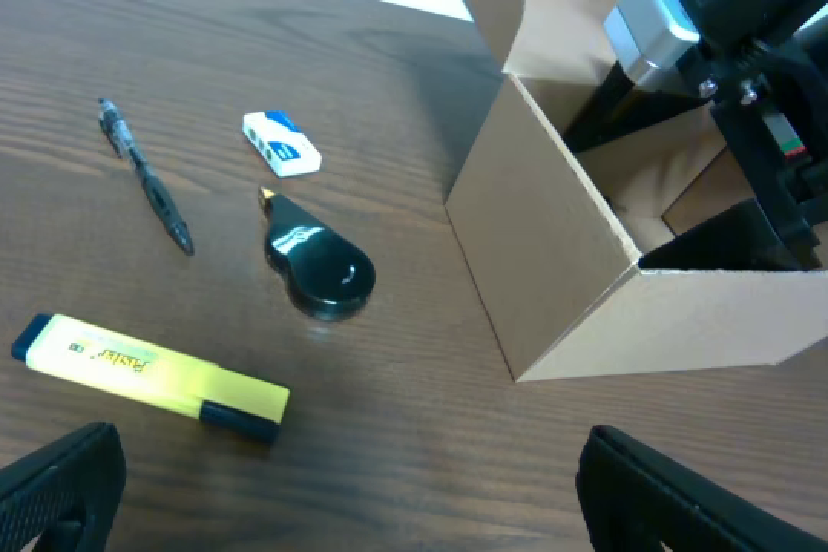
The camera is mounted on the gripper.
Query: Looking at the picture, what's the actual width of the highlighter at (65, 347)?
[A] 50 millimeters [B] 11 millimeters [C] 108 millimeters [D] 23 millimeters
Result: D
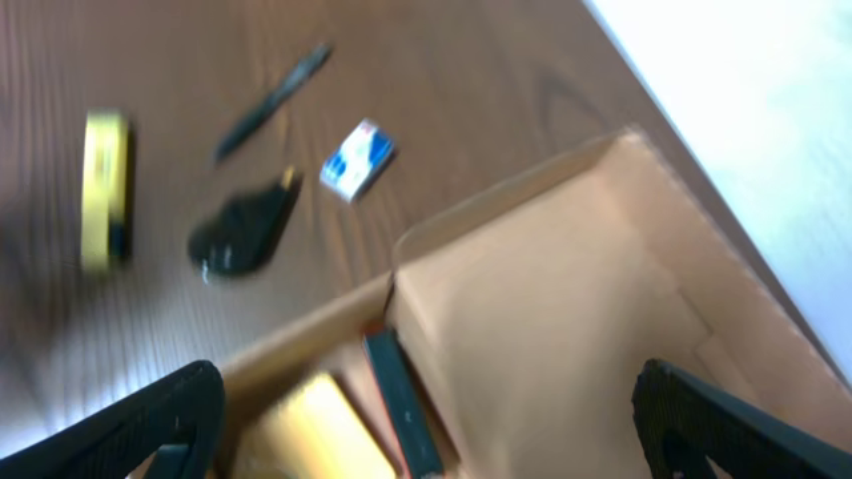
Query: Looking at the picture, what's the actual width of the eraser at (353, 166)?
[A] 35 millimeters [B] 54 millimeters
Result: A
